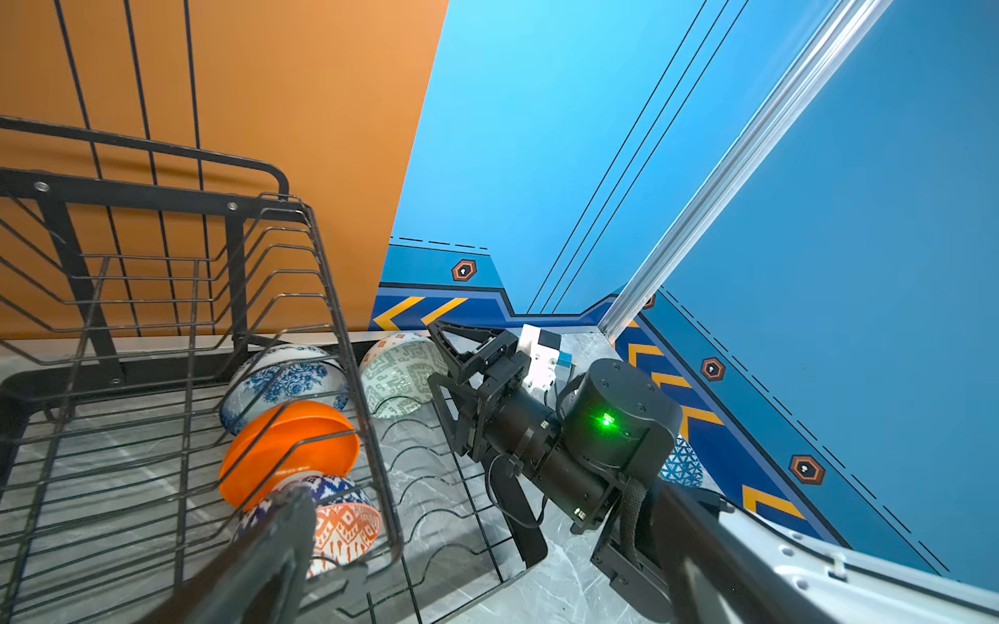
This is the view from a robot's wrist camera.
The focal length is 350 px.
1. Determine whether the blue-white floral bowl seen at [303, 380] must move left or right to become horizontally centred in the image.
right
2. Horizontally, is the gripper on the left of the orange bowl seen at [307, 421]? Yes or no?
no
